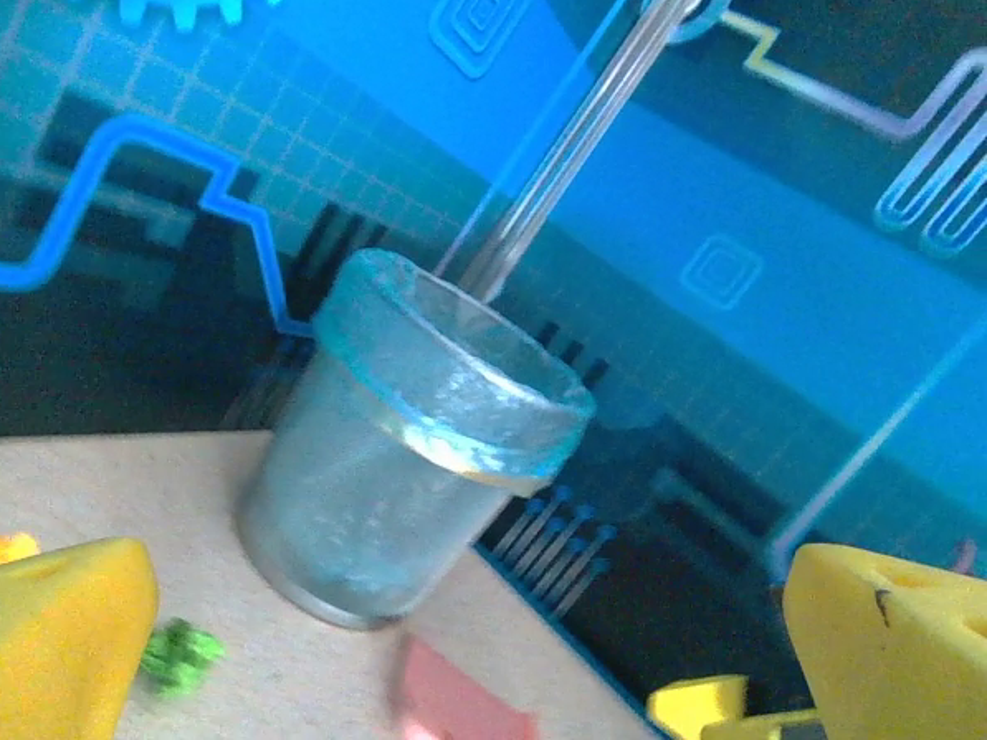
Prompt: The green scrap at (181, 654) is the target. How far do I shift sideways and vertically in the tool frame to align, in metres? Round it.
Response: left by 0.19 metres, down by 0.30 metres

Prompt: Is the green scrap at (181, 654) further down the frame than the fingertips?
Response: yes

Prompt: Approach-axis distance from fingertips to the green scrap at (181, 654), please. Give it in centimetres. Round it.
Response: approx. 21 centimetres

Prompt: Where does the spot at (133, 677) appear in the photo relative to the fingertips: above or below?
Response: below

